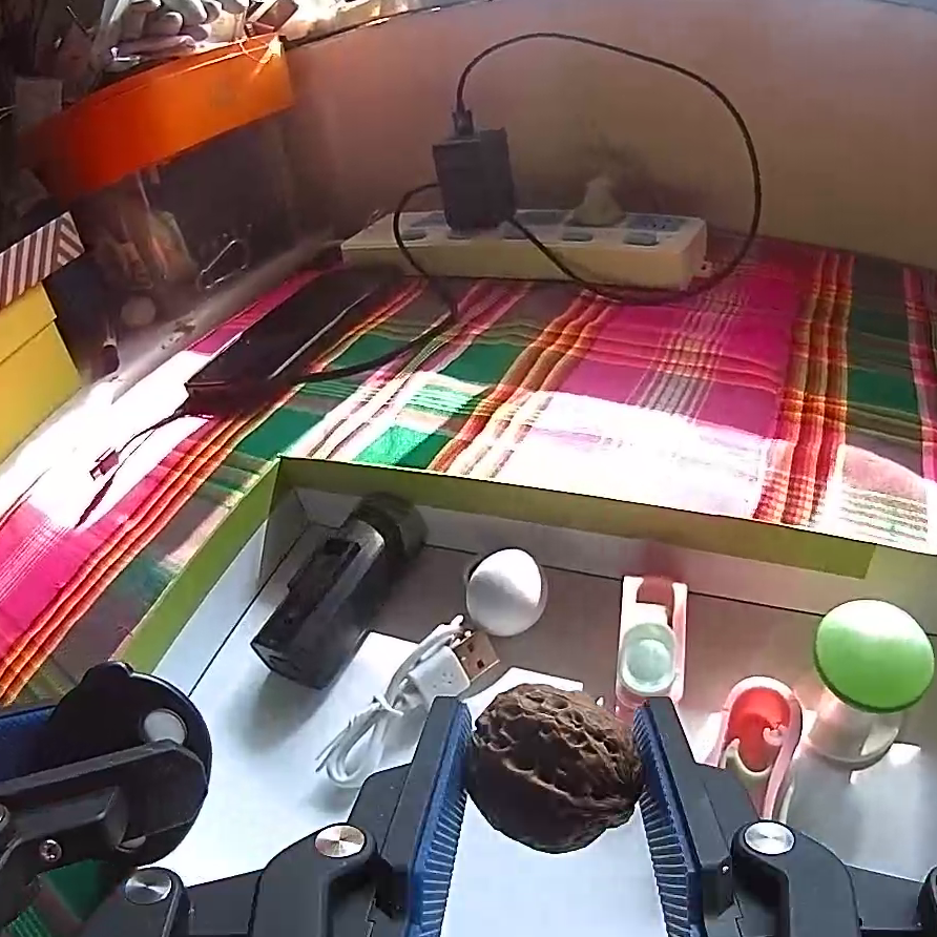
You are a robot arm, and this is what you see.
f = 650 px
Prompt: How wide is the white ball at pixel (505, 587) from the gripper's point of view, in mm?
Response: Close to 23 mm.

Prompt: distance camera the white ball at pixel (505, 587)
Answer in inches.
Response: Its depth is about 7 in.

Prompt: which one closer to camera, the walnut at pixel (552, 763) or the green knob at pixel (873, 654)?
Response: The walnut, I think.

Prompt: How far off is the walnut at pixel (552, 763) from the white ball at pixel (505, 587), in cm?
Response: Around 9 cm, point to point.

